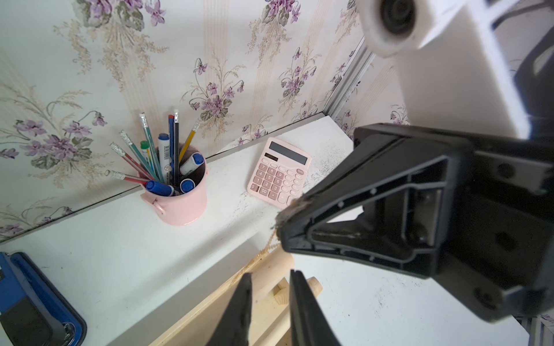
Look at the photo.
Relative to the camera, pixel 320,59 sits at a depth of 0.480 meters.
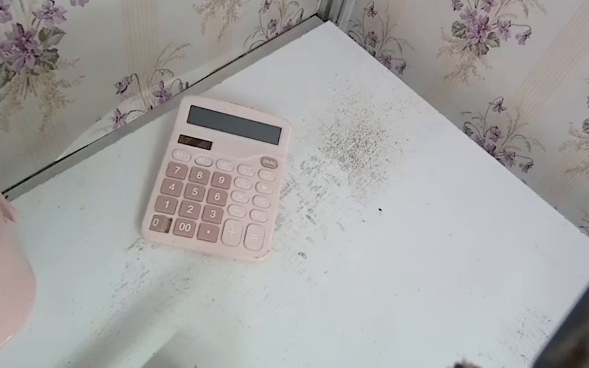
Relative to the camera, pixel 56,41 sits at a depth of 0.402 meters.
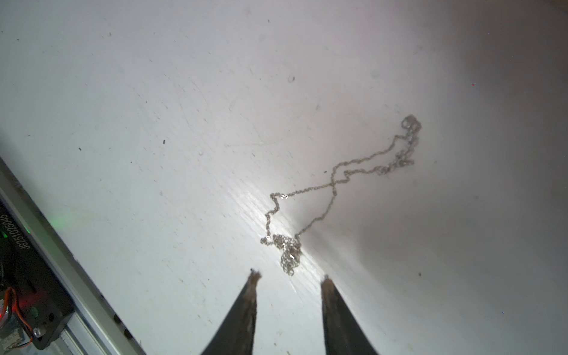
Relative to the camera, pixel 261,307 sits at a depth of 0.143 meters.
